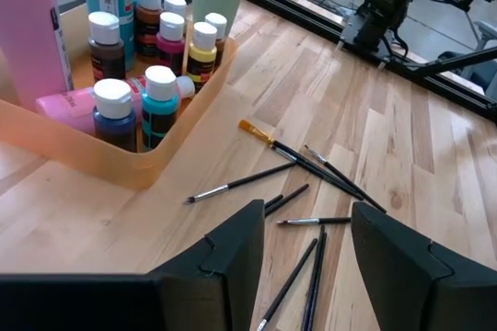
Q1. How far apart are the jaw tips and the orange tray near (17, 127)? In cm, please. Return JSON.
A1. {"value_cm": 29.1}

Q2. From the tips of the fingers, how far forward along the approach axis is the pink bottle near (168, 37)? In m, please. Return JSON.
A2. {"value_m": 0.280}

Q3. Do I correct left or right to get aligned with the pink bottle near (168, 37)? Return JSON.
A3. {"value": "left"}

